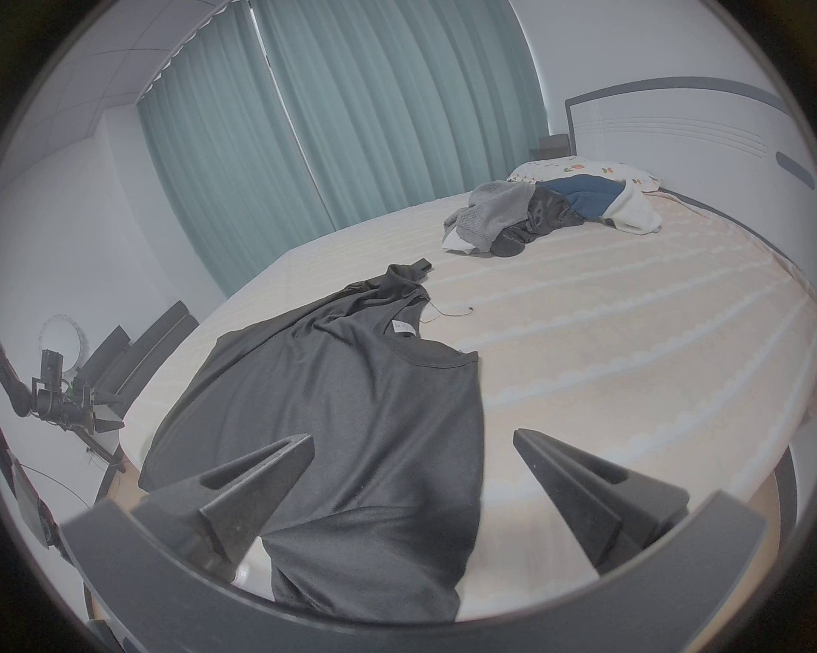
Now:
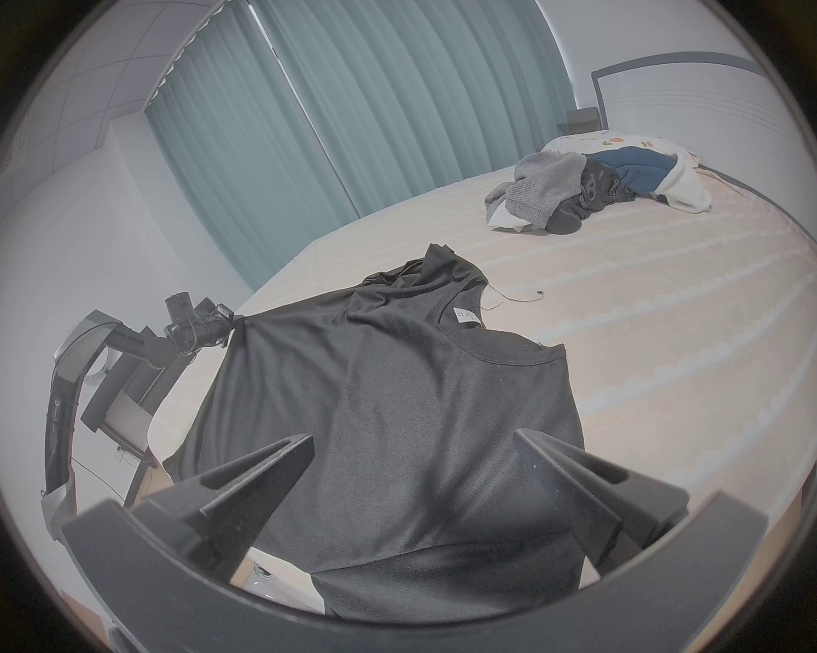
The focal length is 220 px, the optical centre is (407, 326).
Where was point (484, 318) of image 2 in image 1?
[421, 329]
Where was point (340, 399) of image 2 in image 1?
[296, 394]
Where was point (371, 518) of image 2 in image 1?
[312, 486]
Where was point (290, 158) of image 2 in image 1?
[272, 167]
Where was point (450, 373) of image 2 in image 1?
[384, 373]
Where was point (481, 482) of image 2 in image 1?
[396, 457]
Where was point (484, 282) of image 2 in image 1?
[426, 299]
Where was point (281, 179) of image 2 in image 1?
[261, 187]
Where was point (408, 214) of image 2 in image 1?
[378, 232]
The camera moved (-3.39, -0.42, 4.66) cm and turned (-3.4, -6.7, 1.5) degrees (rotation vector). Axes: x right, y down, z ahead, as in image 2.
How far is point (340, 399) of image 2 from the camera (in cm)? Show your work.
Same point in image 1: (296, 394)
Lens distortion: too large to triangulate
Depth ≈ 22.0 cm
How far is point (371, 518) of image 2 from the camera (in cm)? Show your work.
Same point in image 1: (312, 486)
Lens distortion: too large to triangulate
Depth ≈ 12.1 cm
